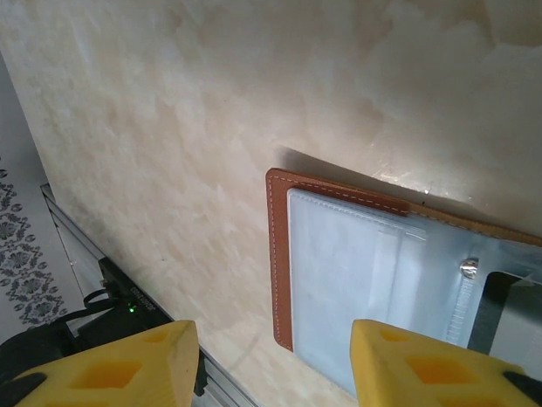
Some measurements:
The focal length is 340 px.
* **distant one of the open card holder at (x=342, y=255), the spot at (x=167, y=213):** The spot at (x=167, y=213)
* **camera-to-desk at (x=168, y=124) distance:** 200 millimeters
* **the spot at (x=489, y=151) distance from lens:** 91 millimeters
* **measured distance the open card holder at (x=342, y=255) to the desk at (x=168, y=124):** 132 millimeters
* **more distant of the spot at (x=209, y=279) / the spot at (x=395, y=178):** The spot at (x=209, y=279)
